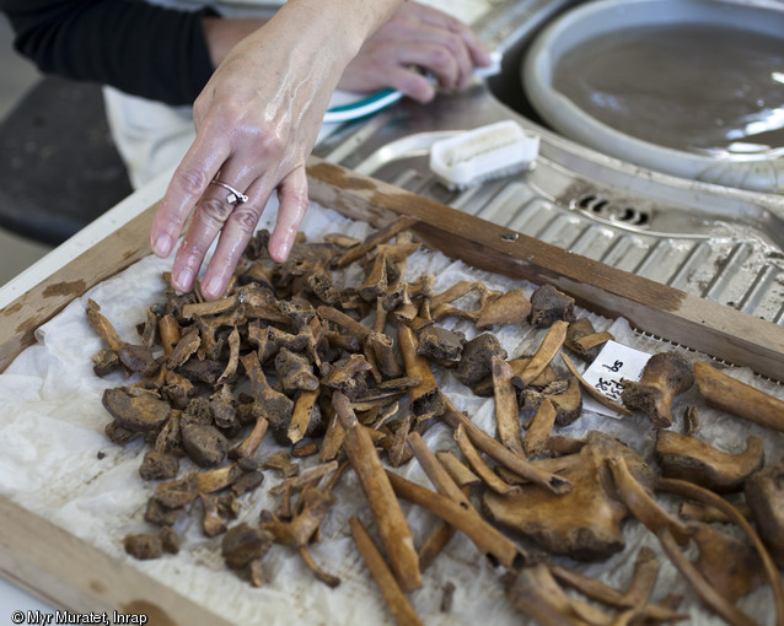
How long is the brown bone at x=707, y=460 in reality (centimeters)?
5.7 centimeters
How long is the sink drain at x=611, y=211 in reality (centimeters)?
5.8 centimeters
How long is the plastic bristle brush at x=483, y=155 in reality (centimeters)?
8.4 centimeters
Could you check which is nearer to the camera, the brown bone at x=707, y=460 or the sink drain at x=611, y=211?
The brown bone
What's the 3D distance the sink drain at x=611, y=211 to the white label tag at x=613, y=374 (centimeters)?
18.3 centimeters
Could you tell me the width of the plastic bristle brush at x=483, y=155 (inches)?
1.6 inches
